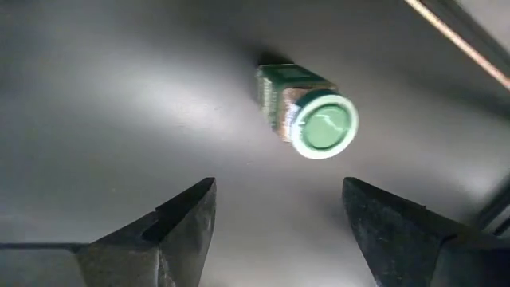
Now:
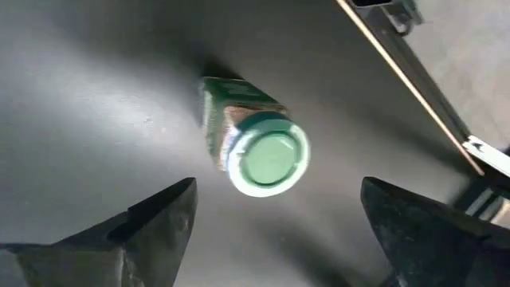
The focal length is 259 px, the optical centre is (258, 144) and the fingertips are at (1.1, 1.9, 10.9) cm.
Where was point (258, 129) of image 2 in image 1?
[312, 104]
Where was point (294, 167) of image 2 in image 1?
[345, 132]
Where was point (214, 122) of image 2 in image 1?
[275, 102]
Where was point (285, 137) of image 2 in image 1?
[335, 108]
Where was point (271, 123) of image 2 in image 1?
[322, 98]
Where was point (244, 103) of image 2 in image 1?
[299, 84]
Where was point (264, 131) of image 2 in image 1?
[317, 105]
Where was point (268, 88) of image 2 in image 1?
[320, 68]
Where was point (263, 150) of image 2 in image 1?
[318, 120]
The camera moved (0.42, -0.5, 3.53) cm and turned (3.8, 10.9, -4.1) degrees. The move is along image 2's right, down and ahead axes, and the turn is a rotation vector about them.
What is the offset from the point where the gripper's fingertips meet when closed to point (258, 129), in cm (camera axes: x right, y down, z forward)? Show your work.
In image 1: (312, 104)
Lens distortion: small
With the camera's turn undone = (312, 104) rotated by (-3.8, -10.9, 4.1) degrees = (264, 124)
Disparity in x = 264 - 258 = 6 px, too small to triangulate
Depth by eye ~ 12.2 cm
Right of the camera = (x - centre x) * depth / focal length = (258 - 258) * 12.2 / 259 = 0.0 cm
Down from the camera = (y - centre y) * depth / focal length = (129 - 144) * 12.2 / 259 = -0.7 cm
Offset = (right, down, depth) - fingertips = (0.0, -0.7, 12.2) - (1.1, 1.9, 10.9) = (-1.1, -2.6, 1.3) cm
Is that point where the fingertips would close? no
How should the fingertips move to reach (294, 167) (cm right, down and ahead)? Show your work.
In image 1: (345, 132)
Lens distortion: small
With the camera's turn undone = (345, 132) rotated by (-3.8, -10.9, 4.1) degrees = (293, 154)
Disparity in y = 154 - 167 = -13 px
Pixels from centre = 154 - 144 = 10 px
Depth = (focal length * move down - pixels from centre * move ahead) / disparity = (259 * (-0.5) - 10 * 3.53) / (-13) = (-129.5 - 35.3) / (-13) = -164.8 / (-13) = 12.7 cm
Right of the camera = (x - centre x) * depth / focal length = (294 - 258) * 12.7 / 259 = 1.8 cm
Down from the camera = (y - centre y) * depth / focal length = (167 - 144) * 12.7 / 259 = 1.1 cm
Offset = (right, down, depth) - fingertips = (1.8, 1.1, 12.7) - (1.1, 1.9, 10.9) = (0.7, -0.8, 1.8) cm
Is that point where the fingertips would close? no
